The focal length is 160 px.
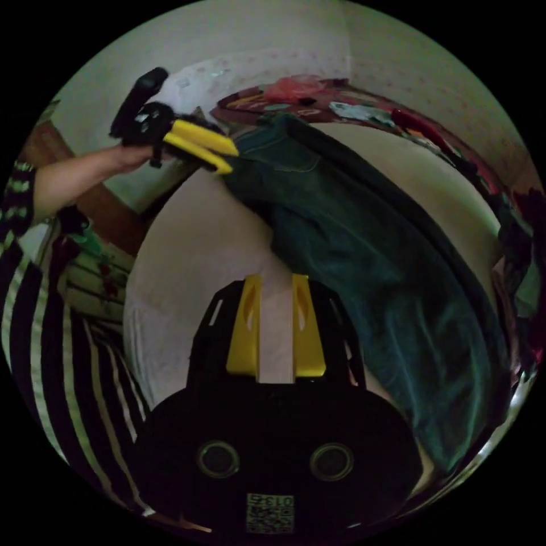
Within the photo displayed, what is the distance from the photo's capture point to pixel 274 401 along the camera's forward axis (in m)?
0.044

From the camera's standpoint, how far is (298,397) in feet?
0.147

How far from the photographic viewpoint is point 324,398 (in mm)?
44

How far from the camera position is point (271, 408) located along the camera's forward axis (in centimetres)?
4.1

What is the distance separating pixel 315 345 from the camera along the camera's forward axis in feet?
0.223

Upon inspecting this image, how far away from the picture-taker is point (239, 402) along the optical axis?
4.3cm

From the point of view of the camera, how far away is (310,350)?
0.066 metres

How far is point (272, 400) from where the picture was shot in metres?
0.044
